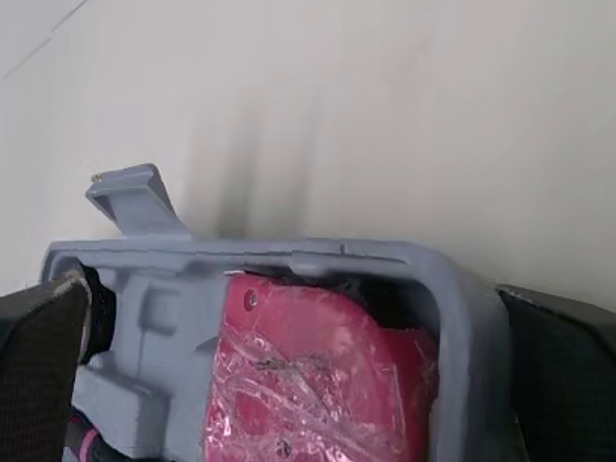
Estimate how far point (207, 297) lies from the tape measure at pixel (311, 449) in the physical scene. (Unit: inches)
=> 2.2 inches.
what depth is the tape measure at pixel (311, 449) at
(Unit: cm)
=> 9.3 centimeters.
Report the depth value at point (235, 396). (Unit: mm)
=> 109 millimeters.
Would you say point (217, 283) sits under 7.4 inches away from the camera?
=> Yes.
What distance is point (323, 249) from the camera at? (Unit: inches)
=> 4.1 inches.
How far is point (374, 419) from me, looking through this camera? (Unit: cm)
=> 8.5 centimeters.
